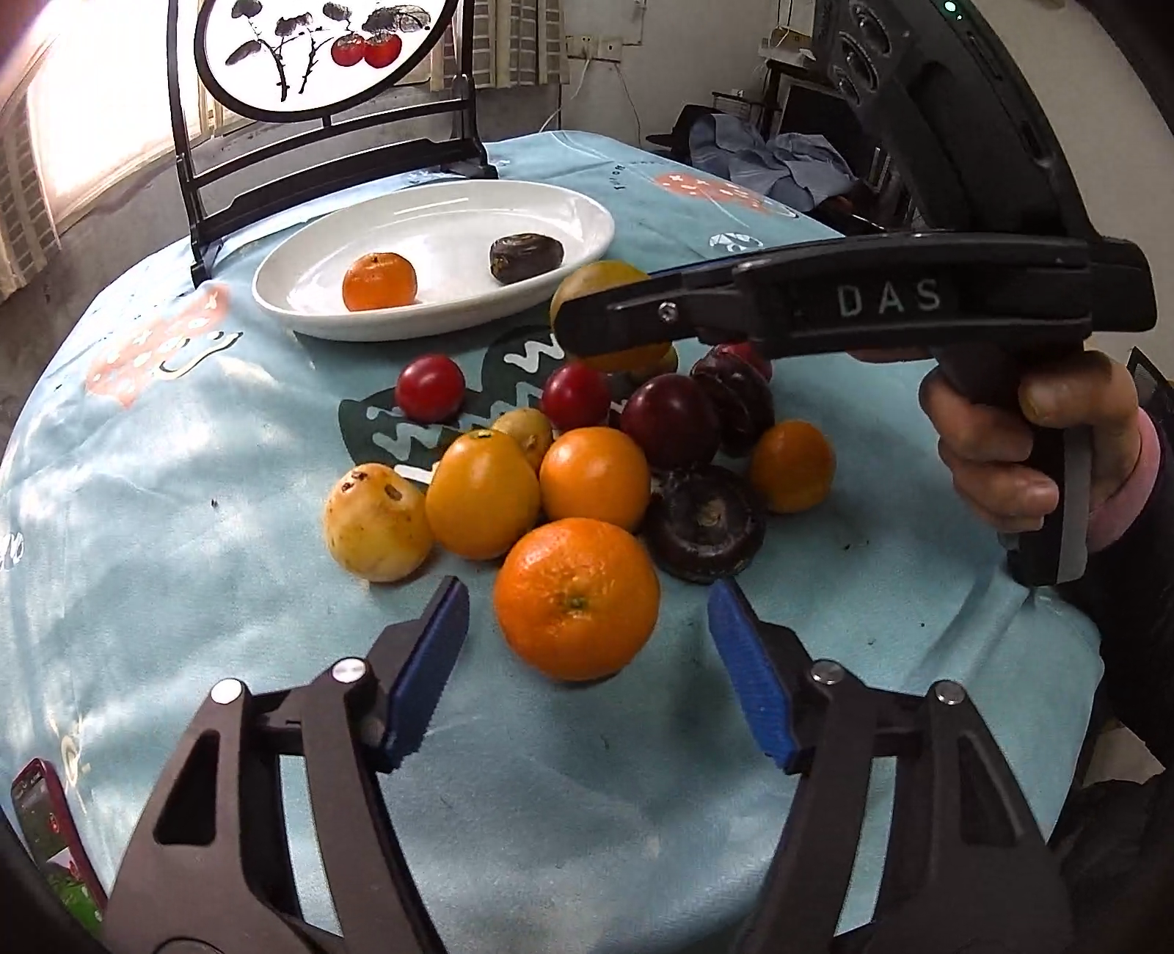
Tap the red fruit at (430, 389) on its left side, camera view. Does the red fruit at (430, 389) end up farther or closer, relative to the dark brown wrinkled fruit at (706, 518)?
closer

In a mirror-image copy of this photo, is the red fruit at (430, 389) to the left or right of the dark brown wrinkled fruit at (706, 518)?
right

